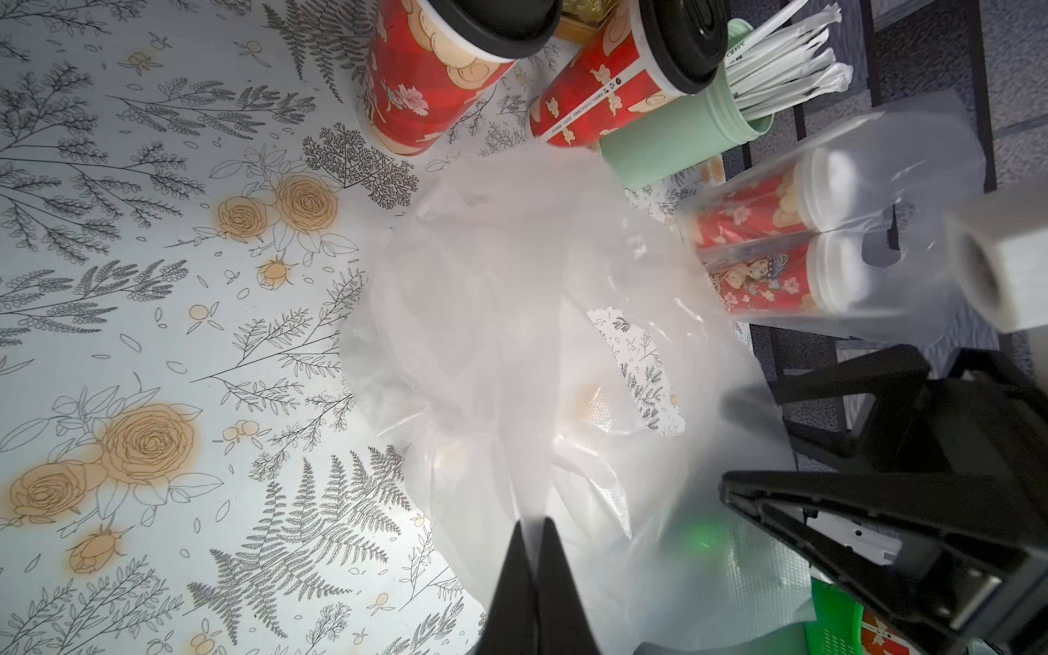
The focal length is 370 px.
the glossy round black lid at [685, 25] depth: 24.7 centimeters
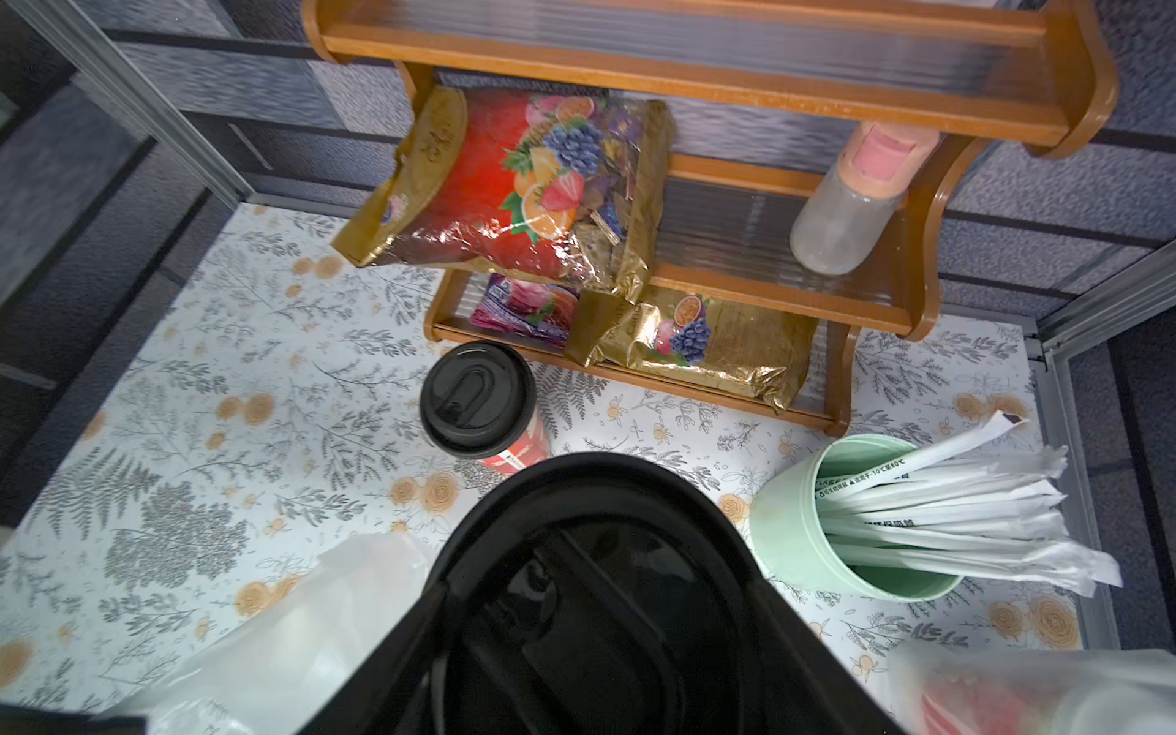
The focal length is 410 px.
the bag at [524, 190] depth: 33.3 centimeters
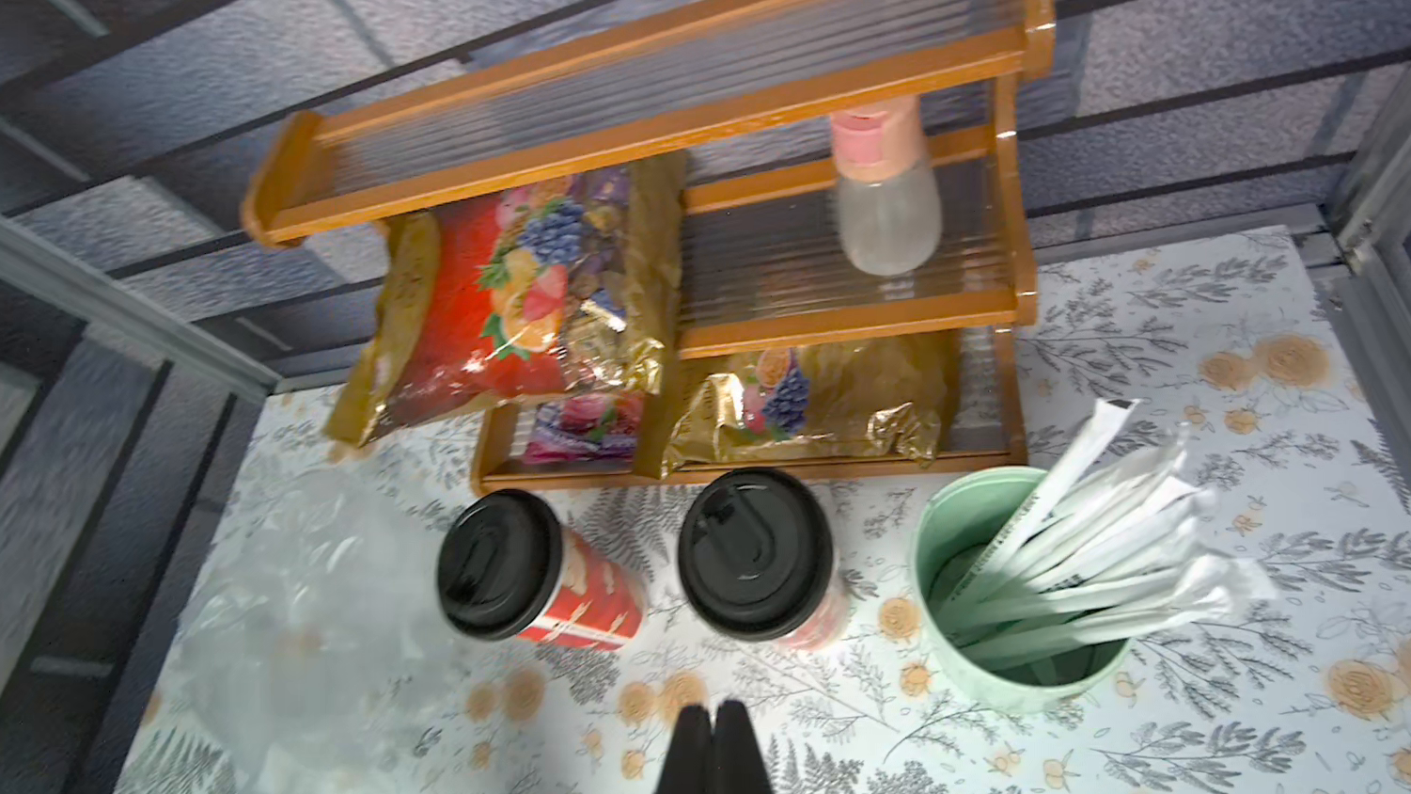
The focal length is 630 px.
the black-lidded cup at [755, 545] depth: 33.6 centimeters
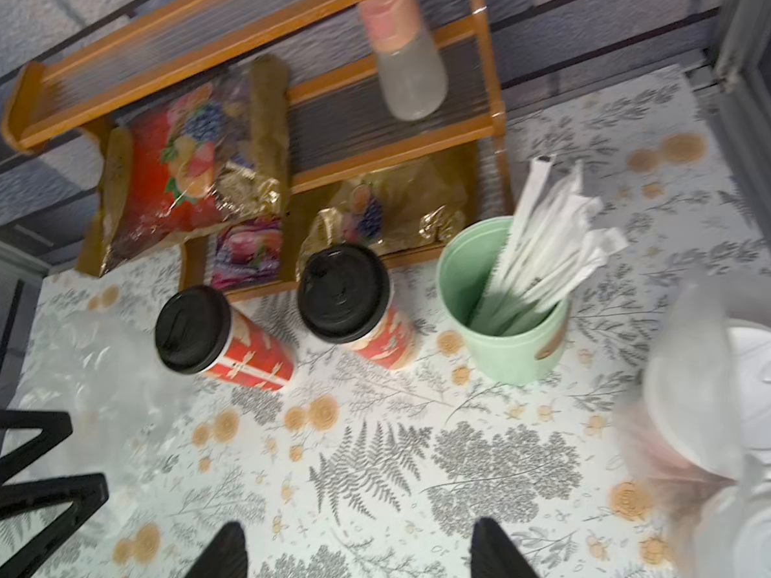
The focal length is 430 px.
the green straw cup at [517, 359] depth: 38.3 centimeters
